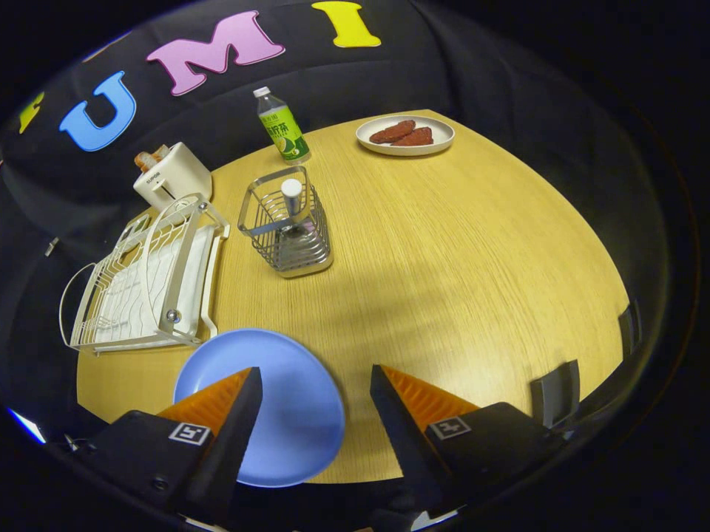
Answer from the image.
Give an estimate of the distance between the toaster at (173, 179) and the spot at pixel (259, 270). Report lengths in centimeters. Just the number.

31.1

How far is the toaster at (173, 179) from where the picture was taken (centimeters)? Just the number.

34.4

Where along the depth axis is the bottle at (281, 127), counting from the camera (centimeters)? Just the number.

35.9

